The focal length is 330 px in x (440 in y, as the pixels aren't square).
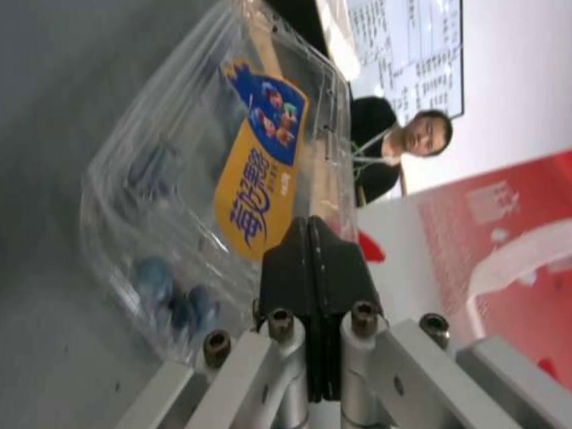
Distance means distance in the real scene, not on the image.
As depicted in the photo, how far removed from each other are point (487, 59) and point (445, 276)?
2.54 meters

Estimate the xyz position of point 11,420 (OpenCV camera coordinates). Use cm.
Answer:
(-7.4, 4.2, 8.7)

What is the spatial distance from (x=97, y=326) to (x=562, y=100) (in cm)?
325.5

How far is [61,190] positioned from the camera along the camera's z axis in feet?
0.38

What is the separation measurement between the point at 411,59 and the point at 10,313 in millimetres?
2558

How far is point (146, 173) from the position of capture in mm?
150

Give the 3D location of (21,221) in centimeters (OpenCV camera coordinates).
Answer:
(-8.2, 0.2, 10.0)

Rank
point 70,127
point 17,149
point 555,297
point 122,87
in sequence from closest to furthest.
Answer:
point 17,149 → point 70,127 → point 122,87 → point 555,297

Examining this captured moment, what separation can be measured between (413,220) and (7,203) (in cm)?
32.2

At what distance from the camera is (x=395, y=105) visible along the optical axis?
2526mm

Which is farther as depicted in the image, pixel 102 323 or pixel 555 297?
pixel 555 297

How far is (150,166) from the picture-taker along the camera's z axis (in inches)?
6.01

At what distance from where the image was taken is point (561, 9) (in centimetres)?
214.7

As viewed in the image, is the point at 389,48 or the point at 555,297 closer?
the point at 555,297

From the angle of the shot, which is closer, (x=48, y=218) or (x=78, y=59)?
(x=48, y=218)

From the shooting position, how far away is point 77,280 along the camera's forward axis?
114 millimetres

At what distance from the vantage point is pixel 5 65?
10.4cm

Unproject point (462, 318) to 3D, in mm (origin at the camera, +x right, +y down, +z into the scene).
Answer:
(145, 64, 272)

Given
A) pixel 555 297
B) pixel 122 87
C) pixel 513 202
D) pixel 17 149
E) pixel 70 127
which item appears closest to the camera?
pixel 17 149

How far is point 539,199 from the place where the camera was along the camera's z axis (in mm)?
296

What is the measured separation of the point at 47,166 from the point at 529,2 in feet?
9.17

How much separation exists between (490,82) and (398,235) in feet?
8.51

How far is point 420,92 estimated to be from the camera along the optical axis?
2456 mm
